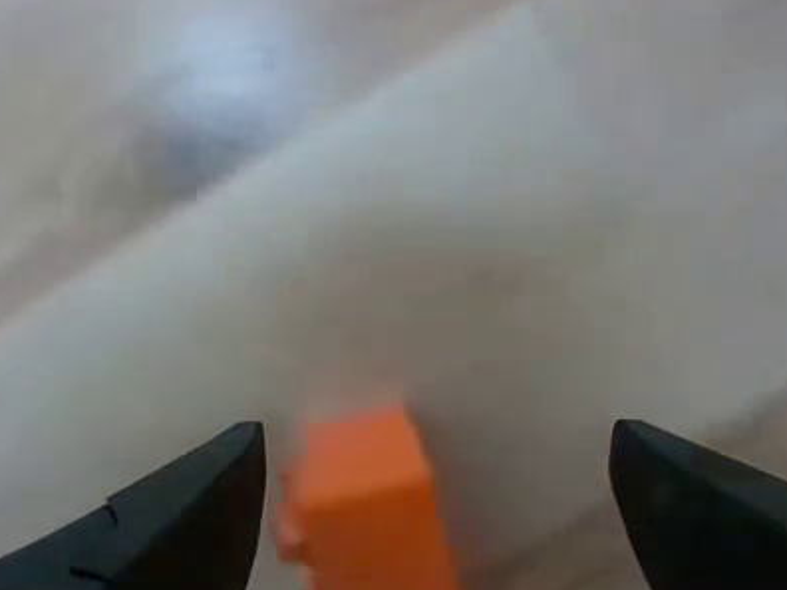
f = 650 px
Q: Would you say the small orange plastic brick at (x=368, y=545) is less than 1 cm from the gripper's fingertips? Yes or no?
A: No
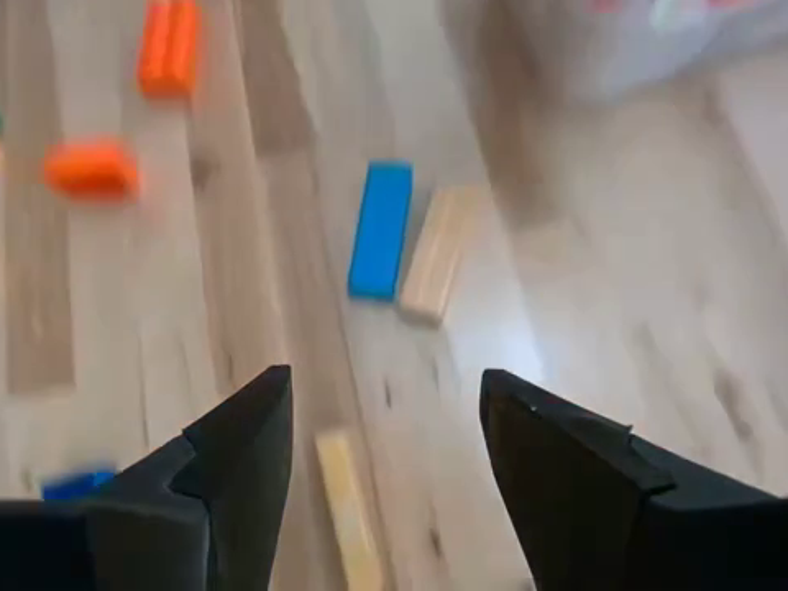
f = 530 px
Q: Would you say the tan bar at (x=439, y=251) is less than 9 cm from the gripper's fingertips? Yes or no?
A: No
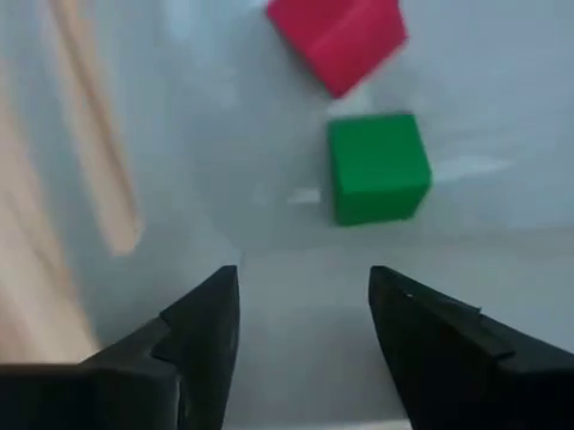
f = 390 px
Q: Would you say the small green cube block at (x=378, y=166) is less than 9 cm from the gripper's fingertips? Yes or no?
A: Yes
